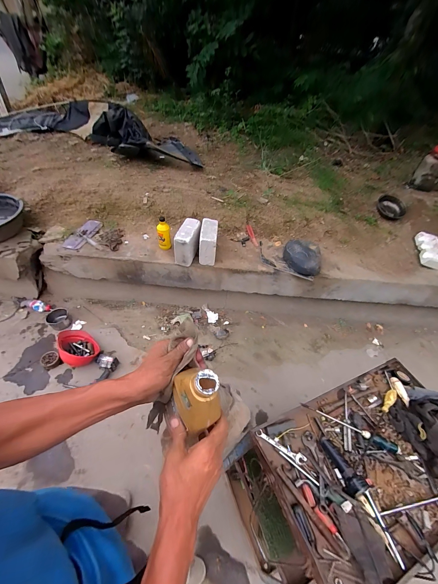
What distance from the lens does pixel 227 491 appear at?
1.099 meters

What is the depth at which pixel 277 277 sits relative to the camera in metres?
1.581

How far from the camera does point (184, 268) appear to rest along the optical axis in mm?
1563

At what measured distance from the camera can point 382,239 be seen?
180.7cm

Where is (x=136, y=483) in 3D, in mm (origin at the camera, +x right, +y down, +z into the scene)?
(-403, 928, 1180)

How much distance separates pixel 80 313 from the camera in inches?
68.13

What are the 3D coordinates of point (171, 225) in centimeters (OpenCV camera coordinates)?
(-35.4, -49.4, 181.7)

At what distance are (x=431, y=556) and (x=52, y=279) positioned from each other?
84.30 inches

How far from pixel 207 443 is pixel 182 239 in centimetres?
118.2

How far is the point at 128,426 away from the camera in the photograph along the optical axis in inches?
51.49

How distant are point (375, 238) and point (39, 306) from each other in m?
2.464

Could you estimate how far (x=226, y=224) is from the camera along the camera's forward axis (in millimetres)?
1835

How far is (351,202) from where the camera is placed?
1.988m

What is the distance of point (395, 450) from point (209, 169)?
242.1cm

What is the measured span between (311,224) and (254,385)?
48.91 inches

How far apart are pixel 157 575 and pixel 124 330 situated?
1571 millimetres

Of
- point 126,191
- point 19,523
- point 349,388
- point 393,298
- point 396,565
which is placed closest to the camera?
point 19,523

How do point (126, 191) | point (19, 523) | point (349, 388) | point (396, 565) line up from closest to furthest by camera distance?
1. point (19, 523)
2. point (396, 565)
3. point (349, 388)
4. point (126, 191)

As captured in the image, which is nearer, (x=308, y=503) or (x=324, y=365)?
(x=308, y=503)

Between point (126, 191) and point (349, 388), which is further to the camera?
point (126, 191)

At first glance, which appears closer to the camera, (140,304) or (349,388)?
(349,388)

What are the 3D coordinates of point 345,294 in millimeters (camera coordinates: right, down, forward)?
(860, 16, 1655)

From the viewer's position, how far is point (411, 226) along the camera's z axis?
1.830 metres
